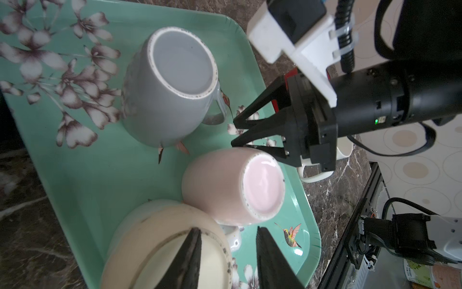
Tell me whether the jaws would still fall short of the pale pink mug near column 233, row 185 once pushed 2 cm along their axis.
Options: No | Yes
Yes

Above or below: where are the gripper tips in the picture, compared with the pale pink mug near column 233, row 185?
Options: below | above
below

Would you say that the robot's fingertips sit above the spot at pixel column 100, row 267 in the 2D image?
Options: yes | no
yes

